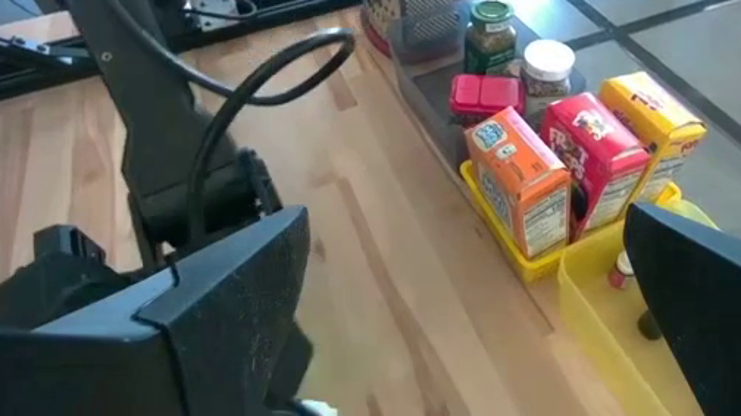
Q: Seen through the back of a slide of this image, which side holds the yellow box at (x=663, y=124), left or right?
A: Left
Q: Is the horizontal gap from the jar at (x=490, y=31) to the right edge bigger than half the image width?
A: No
